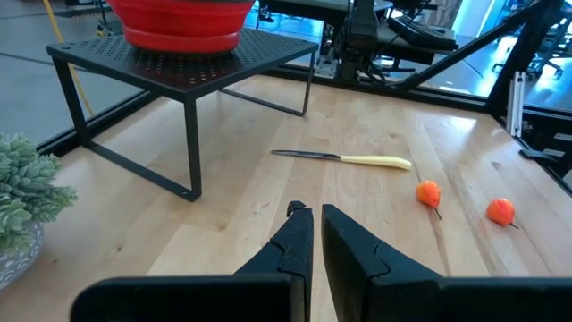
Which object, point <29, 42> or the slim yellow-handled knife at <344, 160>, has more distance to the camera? point <29, 42>
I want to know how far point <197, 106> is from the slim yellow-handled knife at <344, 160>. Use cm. 30.4 centimeters
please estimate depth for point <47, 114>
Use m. 2.145 meters
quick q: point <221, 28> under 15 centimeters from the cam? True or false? false
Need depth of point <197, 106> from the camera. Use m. 0.562 meters
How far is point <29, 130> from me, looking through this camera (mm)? 1952 millimeters
